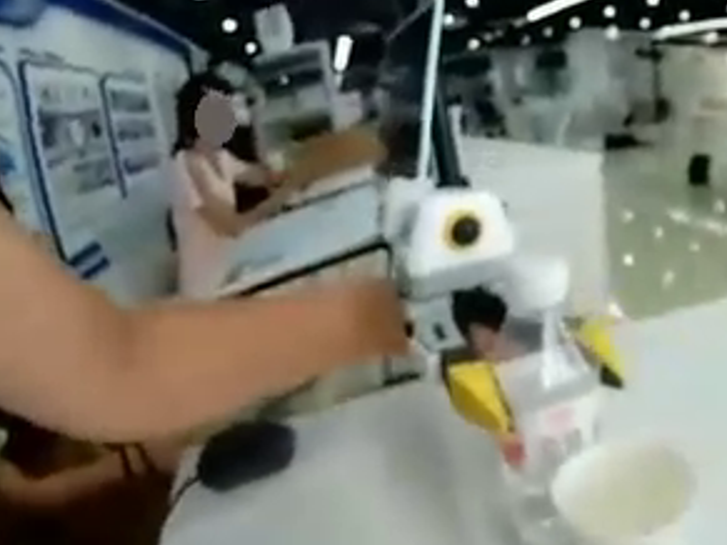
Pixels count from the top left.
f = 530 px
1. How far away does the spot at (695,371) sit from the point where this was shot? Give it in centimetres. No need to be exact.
41 cm from the camera.
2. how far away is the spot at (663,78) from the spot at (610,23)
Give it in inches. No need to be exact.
I'd say 29 in.
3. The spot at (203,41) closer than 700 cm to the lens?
Yes.
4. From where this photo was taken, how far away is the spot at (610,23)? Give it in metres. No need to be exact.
4.34 m.
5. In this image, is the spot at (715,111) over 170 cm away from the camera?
Yes.
